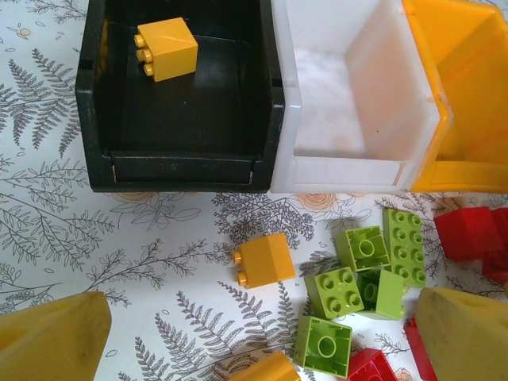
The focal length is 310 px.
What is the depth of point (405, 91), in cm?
24.9
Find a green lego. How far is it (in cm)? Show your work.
Pixel: (323, 341)
Opposite edges: (295, 341), (349, 351)
Apparent span = sqrt((349 - 295)**2 + (351 - 341)**2) = 55 px
Actual span ~ 3.6 cm
Distance from the camera = focal length * actual span / apparent span = 310 * 3.6 / 55 = 20.3 cm
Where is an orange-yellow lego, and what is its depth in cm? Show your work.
Pixel: (263, 257)
Opposite edges: (241, 266), (290, 254)
Apparent span = sqrt((290 - 241)**2 + (266 - 254)**2) = 50 px
Actual span ~ 3.5 cm
Distance from the camera = focal length * actual span / apparent span = 310 * 3.5 / 50 = 21.7 cm
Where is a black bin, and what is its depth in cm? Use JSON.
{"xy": [202, 130], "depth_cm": 26.0}
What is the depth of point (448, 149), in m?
0.32
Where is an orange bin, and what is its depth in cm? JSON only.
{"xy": [461, 35], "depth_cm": 32.0}
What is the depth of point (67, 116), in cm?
24.0
